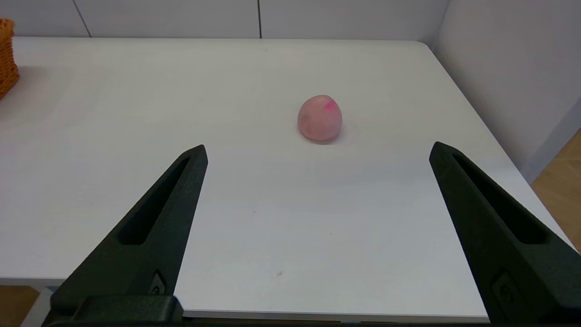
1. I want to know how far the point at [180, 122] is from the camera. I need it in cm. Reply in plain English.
In camera coordinates, the point at [180, 122] has a depth of 42.4 cm.
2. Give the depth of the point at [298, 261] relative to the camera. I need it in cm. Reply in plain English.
The z-distance from the camera to the point at [298, 261] is 26.4 cm.
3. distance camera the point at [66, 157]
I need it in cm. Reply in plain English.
The distance between the lens and the point at [66, 157] is 37.0 cm.
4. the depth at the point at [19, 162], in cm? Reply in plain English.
The distance between the lens and the point at [19, 162] is 36.3 cm.
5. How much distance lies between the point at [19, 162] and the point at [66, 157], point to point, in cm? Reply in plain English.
Taking depth into account, the point at [19, 162] and the point at [66, 157] are 5.3 cm apart.
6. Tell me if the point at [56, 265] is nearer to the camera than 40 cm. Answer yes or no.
yes
